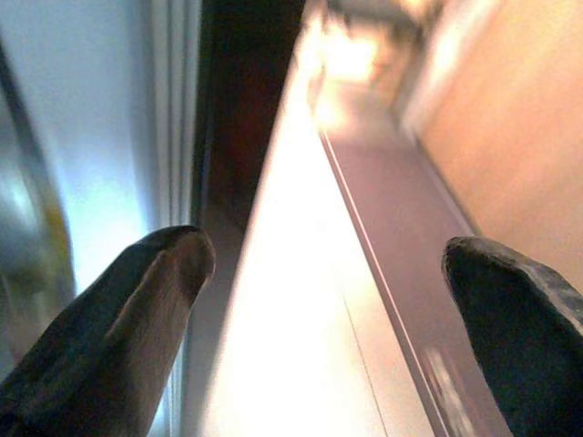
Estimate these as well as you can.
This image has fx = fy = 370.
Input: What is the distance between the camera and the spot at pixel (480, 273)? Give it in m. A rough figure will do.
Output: From the lens, the spot at pixel (480, 273) is about 0.08 meters away.
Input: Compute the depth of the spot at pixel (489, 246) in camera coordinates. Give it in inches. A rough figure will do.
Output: The spot at pixel (489, 246) sits 3 inches from the camera.
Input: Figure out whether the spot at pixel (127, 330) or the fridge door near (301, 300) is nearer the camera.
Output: Between the fridge door near (301, 300) and the spot at pixel (127, 330), the one more in the foreground is the spot at pixel (127, 330).
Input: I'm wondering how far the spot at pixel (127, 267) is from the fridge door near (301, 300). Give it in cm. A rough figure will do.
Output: Taking depth into account, the fridge door near (301, 300) and the spot at pixel (127, 267) are 86 centimeters apart.
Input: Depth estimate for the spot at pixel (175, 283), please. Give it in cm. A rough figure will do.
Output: Looking through the camera, the spot at pixel (175, 283) is about 8 centimeters away.
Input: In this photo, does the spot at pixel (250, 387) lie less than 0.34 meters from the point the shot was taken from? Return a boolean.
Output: False
